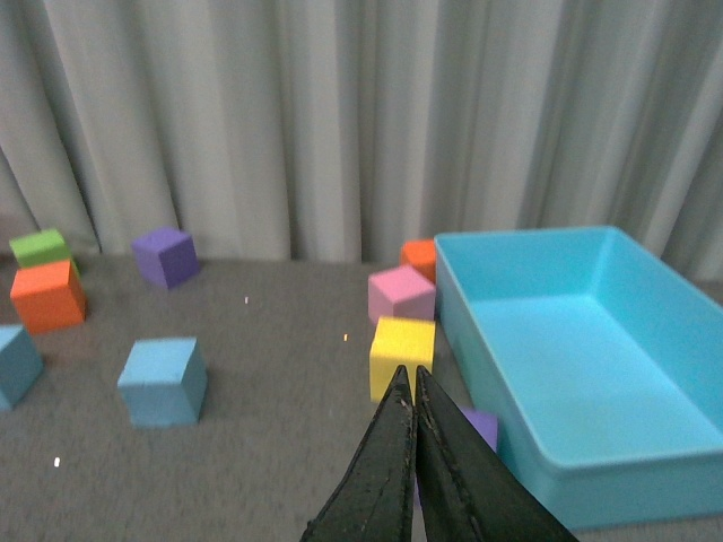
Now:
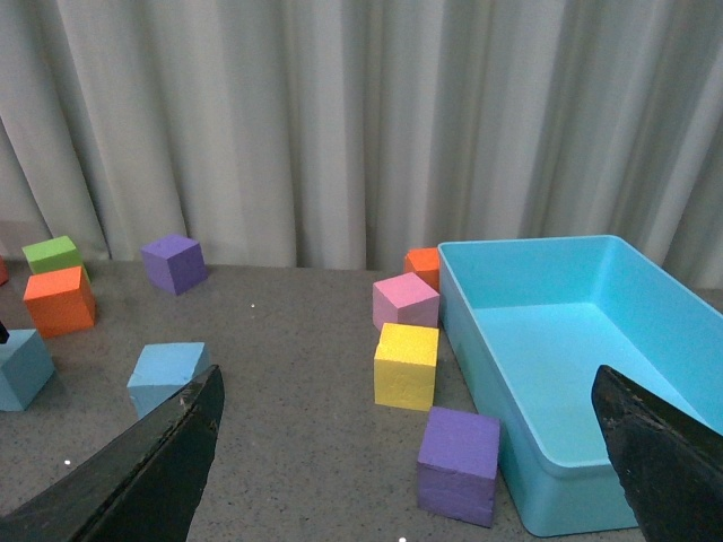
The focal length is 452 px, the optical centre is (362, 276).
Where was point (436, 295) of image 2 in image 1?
[432, 288]
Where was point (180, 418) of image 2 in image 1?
on the gripper
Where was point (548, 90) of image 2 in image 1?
[546, 79]
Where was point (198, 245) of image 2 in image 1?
[190, 239]
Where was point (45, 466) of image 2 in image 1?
[35, 466]
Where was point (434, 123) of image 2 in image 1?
[430, 113]
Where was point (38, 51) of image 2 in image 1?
[21, 38]
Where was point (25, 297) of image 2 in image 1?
[12, 293]
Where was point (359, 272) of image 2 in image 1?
[354, 265]
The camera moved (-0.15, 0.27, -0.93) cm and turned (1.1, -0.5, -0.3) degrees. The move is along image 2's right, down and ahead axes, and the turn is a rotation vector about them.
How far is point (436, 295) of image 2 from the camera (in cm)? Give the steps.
In image 1: (432, 288)
Lens distortion: small
Corrected for the turn = (432, 288) rotated by (-1.1, 0.5, 0.3) degrees = (436, 297)
Disparity in y = 297 - 295 = 2 px, too small to triangulate
Depth ≈ 52.8 cm
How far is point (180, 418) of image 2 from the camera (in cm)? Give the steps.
In image 1: it moves with the camera, so can't triangulate
Depth ≈ 8.0 cm
